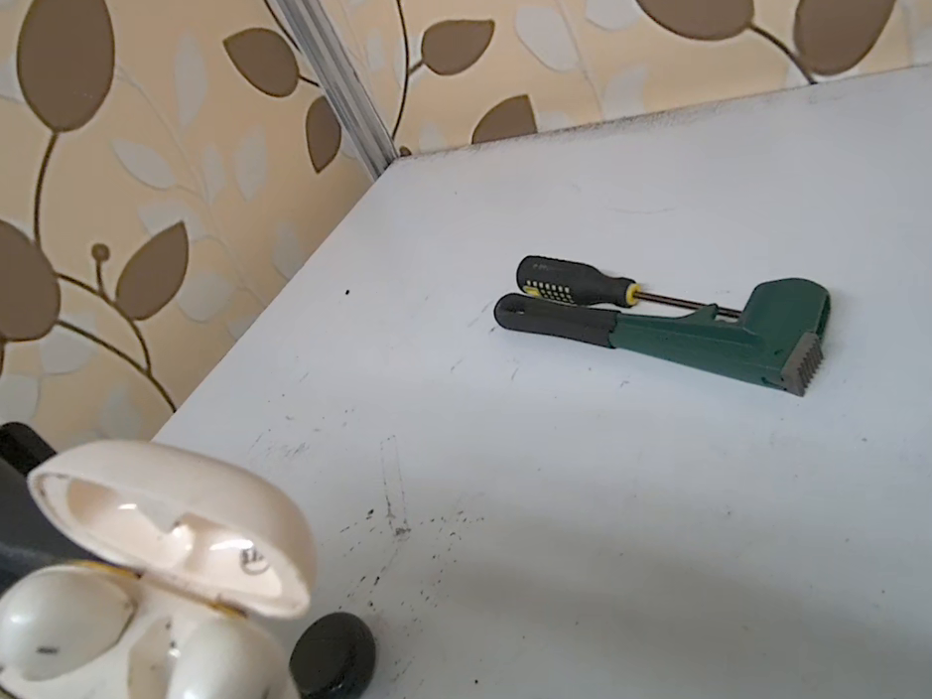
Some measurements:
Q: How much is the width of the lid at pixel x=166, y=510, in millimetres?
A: 23 mm
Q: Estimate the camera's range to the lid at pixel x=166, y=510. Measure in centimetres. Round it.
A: 11 cm
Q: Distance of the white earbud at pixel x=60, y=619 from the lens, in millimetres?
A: 104 mm
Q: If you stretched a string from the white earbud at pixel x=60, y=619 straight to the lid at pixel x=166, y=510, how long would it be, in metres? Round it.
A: 0.02 m
